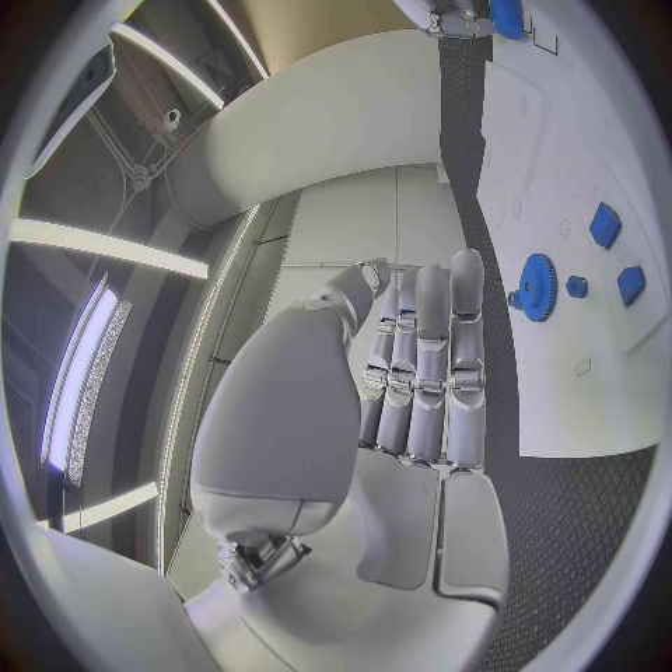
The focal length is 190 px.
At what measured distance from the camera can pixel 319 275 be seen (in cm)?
124.7

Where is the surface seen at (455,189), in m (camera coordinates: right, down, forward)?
(0.327, -0.334, 0.418)

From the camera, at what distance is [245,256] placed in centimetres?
183.9

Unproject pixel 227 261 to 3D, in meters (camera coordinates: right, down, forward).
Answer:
(-1.049, -0.572, 1.547)

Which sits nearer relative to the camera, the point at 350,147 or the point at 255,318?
the point at 350,147

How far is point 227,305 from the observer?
5.381ft

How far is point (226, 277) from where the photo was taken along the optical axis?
1.61 m

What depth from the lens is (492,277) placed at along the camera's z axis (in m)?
0.27

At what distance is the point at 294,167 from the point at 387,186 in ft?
2.46

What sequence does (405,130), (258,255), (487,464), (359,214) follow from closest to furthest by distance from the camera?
(487,464) < (405,130) < (359,214) < (258,255)

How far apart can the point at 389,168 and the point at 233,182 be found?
137.1 centimetres

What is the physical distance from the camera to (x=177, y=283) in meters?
1.26

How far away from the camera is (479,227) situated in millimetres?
300

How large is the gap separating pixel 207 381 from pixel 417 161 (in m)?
2.17

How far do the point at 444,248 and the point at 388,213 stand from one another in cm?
45.5

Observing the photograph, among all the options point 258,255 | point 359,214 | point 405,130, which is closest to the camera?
point 405,130

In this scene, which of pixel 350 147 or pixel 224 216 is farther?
pixel 224 216

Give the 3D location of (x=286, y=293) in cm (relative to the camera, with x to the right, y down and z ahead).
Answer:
(-37.2, -24.6, 127.8)

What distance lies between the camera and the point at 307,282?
1.26 meters

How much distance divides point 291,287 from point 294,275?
0.280ft

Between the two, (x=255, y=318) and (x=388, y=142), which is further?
(x=255, y=318)

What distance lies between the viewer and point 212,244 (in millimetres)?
1545

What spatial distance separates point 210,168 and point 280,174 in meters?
0.61
